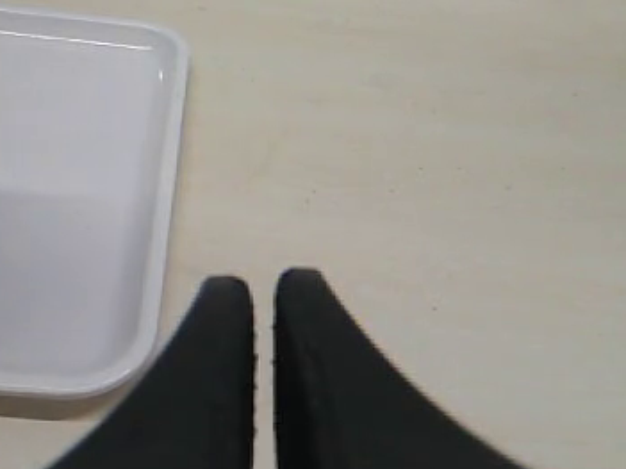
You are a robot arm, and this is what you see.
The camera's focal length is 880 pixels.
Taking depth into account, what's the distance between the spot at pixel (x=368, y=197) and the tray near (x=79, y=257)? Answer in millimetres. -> 145
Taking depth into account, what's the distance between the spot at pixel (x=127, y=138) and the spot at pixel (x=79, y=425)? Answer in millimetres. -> 167
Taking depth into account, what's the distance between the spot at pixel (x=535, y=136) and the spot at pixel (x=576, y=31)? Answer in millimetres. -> 147
